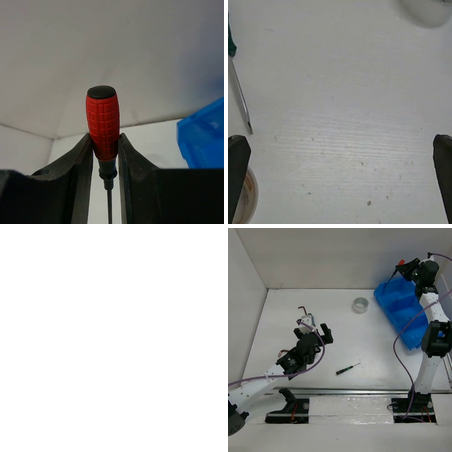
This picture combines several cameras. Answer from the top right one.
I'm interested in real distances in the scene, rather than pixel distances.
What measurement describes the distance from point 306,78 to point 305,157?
102 millimetres

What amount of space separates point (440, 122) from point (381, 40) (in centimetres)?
14.5

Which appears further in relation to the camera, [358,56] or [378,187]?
[358,56]

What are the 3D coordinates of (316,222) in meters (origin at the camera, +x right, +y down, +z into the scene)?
(-0.024, 0.118, 0.348)

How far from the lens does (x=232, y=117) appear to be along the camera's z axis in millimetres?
366

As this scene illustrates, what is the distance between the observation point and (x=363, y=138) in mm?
400

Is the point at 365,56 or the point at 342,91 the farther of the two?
the point at 365,56

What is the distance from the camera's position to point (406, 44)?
1.569ft

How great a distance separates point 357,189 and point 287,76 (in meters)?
0.161

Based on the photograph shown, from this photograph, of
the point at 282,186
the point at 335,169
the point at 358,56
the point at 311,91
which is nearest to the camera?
the point at 282,186

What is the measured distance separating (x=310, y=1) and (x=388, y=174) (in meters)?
0.262

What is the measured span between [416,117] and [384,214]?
0.138m

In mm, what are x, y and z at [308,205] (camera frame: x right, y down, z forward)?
(-34, 101, 352)

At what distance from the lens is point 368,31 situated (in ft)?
1.533

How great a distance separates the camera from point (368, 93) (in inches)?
16.79

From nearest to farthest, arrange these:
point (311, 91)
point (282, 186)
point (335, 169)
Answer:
point (282, 186), point (335, 169), point (311, 91)

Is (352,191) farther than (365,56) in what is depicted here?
No

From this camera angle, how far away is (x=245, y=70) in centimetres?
39.2

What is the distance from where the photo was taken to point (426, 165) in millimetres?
410

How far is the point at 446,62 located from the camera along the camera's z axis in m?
0.487

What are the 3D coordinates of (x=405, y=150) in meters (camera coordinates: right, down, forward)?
(0.083, 0.049, 0.410)

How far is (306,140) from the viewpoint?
0.379 metres

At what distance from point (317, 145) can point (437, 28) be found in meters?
0.282
